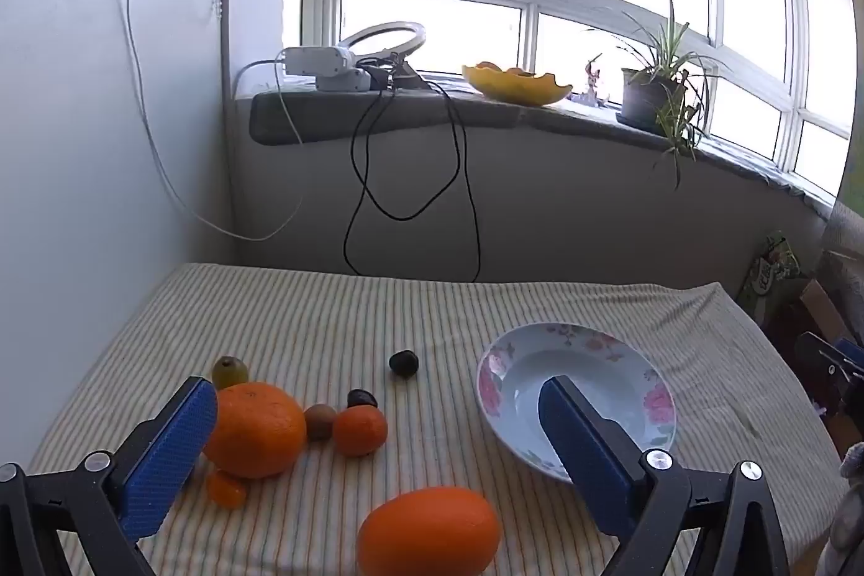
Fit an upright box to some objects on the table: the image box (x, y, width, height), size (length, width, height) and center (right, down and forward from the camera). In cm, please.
- orange oval fruit: [206, 470, 41, 40], [2.6, 1.8, 2.0], [-12.7, 13.8, 19.5] cm
- orange oval fruit: [332, 405, 56, 52], [3.5, 2.4, 3.2], [-4.8, 10.5, 24.9] cm
- small black ball: [388, 349, 31, 30], [2.0, 1.3, 1.7], [-2.3, 6.8, 32.1] cm

